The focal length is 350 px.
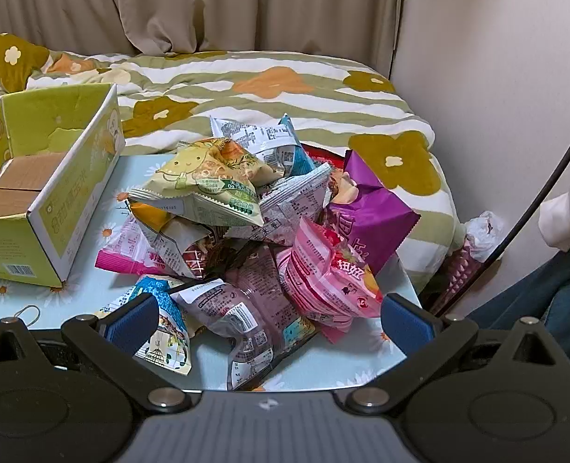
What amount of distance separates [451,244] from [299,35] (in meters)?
1.101

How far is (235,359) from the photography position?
0.273 meters

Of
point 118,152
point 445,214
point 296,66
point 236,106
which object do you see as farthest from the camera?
point 296,66

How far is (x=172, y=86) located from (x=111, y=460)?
122.4 centimetres

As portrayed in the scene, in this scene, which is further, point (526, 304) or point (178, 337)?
point (526, 304)

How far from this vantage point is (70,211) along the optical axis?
0.340 m

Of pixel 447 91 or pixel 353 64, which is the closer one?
pixel 447 91

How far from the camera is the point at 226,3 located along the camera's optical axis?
3.895 ft

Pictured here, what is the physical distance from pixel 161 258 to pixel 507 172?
2.882 ft

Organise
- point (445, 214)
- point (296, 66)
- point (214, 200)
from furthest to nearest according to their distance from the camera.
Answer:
point (296, 66), point (445, 214), point (214, 200)

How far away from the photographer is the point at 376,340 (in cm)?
32.1

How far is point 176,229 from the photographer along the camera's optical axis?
307mm

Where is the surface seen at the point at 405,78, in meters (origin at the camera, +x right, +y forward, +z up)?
(0.525, 1.317, 0.643)

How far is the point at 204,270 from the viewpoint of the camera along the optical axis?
0.301 meters

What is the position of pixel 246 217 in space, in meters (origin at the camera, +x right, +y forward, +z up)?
(-0.029, 0.258, 0.011)

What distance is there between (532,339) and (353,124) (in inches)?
37.65

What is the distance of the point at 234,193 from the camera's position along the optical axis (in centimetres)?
26.3

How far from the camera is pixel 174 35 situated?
1224mm

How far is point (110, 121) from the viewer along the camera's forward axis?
1.417ft

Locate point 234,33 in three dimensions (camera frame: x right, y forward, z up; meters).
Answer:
(-0.206, 1.295, 0.840)

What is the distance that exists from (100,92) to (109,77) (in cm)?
75.8

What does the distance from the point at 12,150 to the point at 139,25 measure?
3.221ft

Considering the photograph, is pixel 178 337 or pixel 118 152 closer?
pixel 178 337
